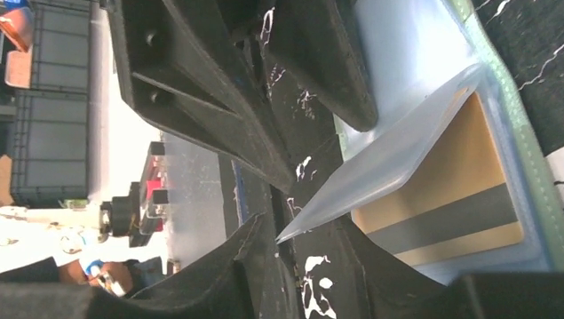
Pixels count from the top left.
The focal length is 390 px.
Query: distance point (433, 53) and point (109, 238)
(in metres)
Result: Between point (433, 53) and point (109, 238), the distance is 1.120 metres.
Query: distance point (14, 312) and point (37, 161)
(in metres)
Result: Between point (14, 312) and point (37, 161), the distance is 2.436 metres.
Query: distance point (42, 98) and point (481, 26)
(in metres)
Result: Between point (42, 98) and point (481, 26), the distance is 2.566 metres.
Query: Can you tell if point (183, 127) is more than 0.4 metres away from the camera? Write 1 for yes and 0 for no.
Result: 0
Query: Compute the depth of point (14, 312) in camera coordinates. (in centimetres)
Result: Point (14, 312) is at a depth of 3.3 centimetres.
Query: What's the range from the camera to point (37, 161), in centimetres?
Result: Along the camera's viewing axis, point (37, 161) is 210.9 centimetres out.
